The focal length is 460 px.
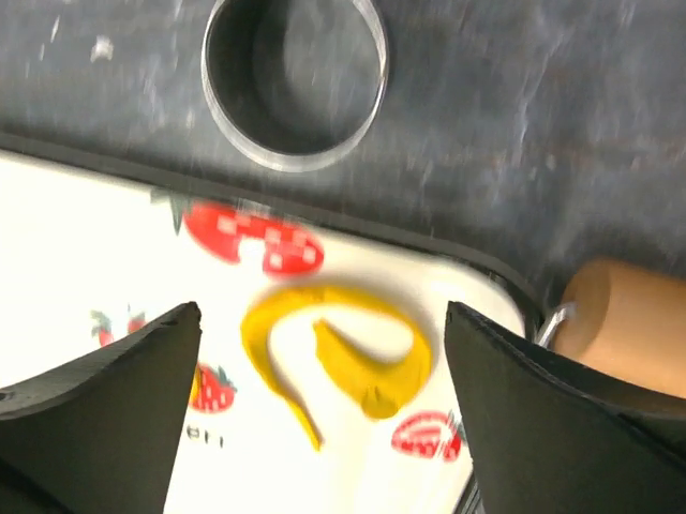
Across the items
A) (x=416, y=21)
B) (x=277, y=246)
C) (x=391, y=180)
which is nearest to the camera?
(x=416, y=21)

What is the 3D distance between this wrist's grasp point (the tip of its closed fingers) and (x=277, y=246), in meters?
0.066

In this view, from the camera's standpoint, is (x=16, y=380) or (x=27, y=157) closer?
(x=27, y=157)

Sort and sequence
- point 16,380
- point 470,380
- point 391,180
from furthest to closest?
point 16,380 → point 391,180 → point 470,380

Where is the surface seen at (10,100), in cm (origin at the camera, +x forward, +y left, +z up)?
(20.9, 15.5, 7.3)

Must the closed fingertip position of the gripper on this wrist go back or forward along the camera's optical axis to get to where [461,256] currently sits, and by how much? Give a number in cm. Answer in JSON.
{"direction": "forward", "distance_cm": 4.4}

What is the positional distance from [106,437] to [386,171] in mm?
136

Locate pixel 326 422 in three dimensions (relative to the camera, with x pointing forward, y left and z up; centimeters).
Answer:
(24.7, 0.9, -8.9)

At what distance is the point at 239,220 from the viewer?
0.205 meters

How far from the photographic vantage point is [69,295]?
0.818ft

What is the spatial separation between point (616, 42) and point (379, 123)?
8.1 centimetres

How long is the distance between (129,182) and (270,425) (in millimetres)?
149

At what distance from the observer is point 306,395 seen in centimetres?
24.2

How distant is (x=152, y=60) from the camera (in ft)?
0.611

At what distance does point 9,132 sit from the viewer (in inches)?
8.49

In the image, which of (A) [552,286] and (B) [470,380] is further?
(A) [552,286]

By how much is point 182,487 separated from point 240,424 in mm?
84

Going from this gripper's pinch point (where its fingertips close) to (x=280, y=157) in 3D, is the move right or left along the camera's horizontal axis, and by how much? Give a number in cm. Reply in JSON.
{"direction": "left", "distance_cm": 1.9}

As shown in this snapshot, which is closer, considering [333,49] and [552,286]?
[333,49]

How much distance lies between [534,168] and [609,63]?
0.040m

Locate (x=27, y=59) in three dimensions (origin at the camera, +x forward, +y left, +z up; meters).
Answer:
(0.198, 0.140, 0.088)

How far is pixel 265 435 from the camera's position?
0.261 metres

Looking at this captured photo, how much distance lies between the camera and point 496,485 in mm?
107

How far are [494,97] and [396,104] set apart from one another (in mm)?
35

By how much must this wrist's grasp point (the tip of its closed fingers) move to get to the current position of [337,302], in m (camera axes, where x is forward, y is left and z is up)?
(0.058, -0.004, -0.003)

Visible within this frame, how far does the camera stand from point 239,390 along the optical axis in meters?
0.251

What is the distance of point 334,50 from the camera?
170mm
